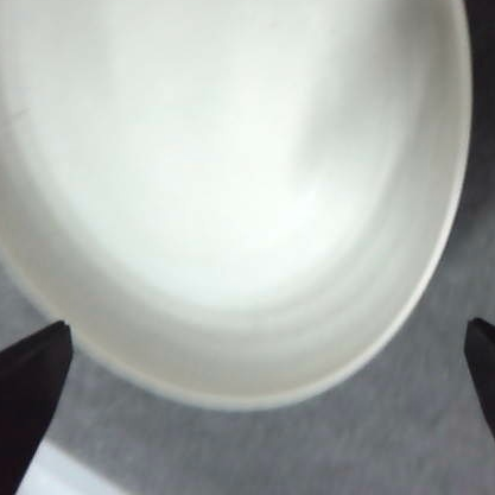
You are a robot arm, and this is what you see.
[request] Which way should I jog the tool to line it up with the white plate at (x=213, y=139), left or right? Answer in JSON.
[reply] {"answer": "left"}
[request] Looking at this photo, what's the depth of the white plate at (x=213, y=139)? Answer in m. Answer in JSON.
[reply] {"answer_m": 0.189}
